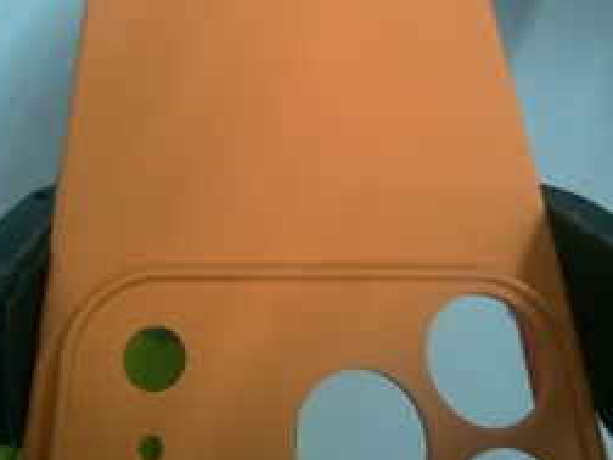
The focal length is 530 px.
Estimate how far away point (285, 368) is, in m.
0.06
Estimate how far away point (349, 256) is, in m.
0.07
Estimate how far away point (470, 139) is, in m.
0.08
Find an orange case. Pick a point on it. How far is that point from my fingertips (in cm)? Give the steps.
Where the fingertips would meet: pixel (298, 210), depth ≈ 11.4 cm
Orange case: pixel (297, 195), depth ≈ 7.2 cm
Ahead = object depth - fingertip depth = 7.2 - 11.4 = -4.2 cm
Right of the fingertips ≈ -0.4 cm
Down from the fingertips ≈ -0.5 cm
Total distance = √(ahead² + right² + down²) = √((-4.2)² + (-0.4)² + (-0.5)²) = 4.2 cm
